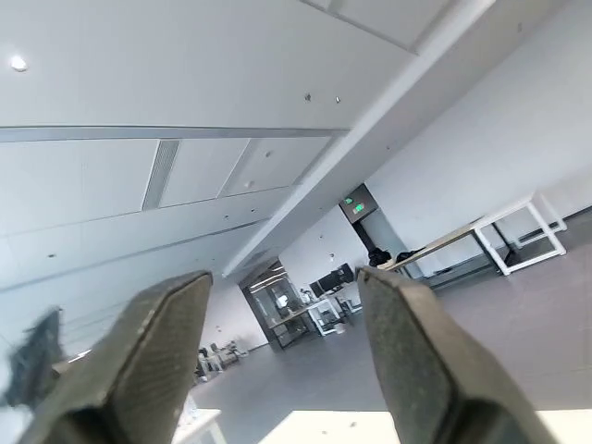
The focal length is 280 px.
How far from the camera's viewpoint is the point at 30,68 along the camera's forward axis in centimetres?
117.9

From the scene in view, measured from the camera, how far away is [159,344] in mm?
62

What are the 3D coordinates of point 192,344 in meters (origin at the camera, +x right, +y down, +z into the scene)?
(-0.028, 0.029, 0.080)

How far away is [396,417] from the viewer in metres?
0.07

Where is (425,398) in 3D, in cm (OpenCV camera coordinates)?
(2.9, 3.3, 6.1)

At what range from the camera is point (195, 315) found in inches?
3.25

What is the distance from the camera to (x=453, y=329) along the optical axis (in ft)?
0.21

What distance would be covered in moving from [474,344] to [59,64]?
5.841ft

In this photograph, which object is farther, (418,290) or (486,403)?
(418,290)

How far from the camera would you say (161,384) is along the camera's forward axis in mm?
61

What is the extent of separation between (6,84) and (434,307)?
1.84 m

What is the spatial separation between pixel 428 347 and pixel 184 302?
2.39 inches

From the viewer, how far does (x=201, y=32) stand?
1.40 m

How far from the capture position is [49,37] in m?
1.12

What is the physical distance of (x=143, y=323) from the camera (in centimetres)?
6.1

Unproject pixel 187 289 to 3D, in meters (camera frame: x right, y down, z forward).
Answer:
(-0.029, 0.013, 0.078)

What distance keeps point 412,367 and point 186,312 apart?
0.06 metres
